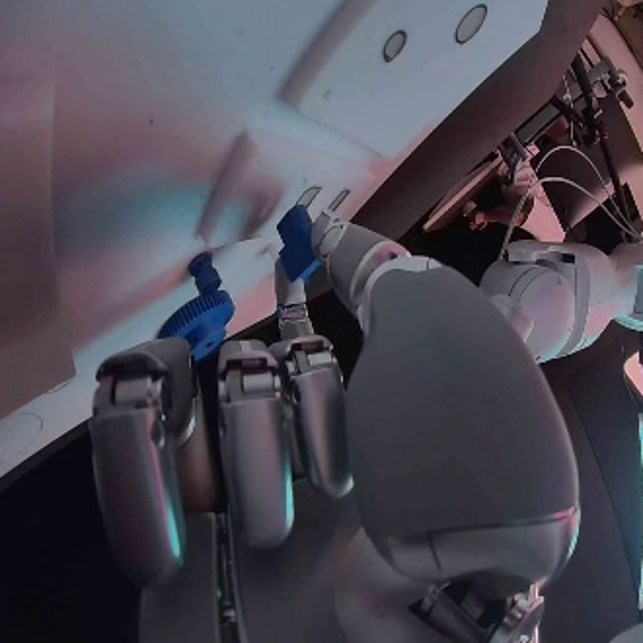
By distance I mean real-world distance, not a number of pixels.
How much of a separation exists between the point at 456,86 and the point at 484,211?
2054mm

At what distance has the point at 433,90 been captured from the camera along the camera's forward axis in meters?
0.127

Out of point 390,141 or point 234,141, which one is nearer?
point 234,141

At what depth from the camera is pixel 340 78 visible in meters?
0.086

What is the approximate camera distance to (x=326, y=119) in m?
0.102

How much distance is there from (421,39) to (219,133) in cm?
9.2

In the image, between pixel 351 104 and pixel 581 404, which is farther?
pixel 581 404

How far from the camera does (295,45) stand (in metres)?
0.071

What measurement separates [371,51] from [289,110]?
1.49 inches

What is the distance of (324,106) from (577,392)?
2628 mm

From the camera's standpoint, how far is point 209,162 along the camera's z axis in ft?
0.300

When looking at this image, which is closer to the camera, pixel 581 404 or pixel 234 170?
pixel 234 170

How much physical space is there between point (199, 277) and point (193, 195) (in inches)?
1.91

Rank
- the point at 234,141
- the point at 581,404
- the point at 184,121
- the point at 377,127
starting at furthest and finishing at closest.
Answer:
the point at 581,404 > the point at 377,127 > the point at 234,141 > the point at 184,121

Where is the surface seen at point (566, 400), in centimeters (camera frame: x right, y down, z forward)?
(205.9, 56.8, 156.4)

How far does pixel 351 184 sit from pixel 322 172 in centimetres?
4.2

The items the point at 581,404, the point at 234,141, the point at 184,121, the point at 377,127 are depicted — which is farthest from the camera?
the point at 581,404

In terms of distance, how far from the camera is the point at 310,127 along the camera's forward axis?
10.9cm

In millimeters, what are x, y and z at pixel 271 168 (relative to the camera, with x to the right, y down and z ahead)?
(-23, -54, 109)

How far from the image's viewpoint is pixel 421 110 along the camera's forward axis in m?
0.142

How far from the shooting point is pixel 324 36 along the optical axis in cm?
7.1

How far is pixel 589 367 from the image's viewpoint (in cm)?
154.0

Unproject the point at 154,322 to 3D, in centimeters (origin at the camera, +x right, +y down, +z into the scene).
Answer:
(-11.1, 0.1, 15.7)
